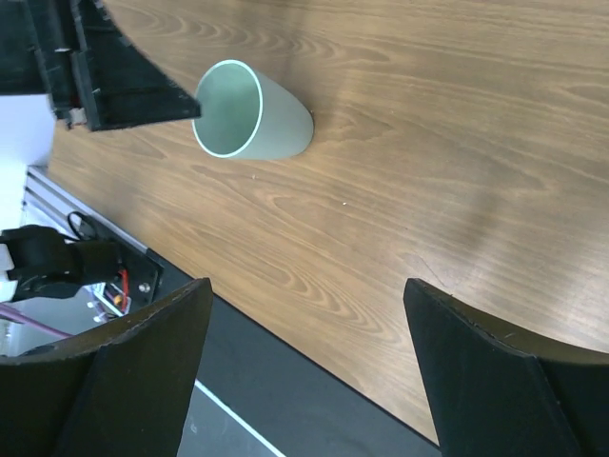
Prompt: How far from the camera would you say the spot at pixel (498, 388) is? (Unit: cm)
Response: 8.0 cm

Prompt: Need depth of the spot at pixel (79, 93) from the camera. (Unit: cm)
Response: 24.2 cm

Prompt: Kindly provide the distance between the spot at pixel (79, 93) and the spot at pixel (222, 369). (Unit: cm)
Response: 34.8 cm

Prompt: As seen in the photo, which lies farther from the camera: the spot at pixel (20, 188) or the spot at pixel (507, 230)?
Response: the spot at pixel (20, 188)

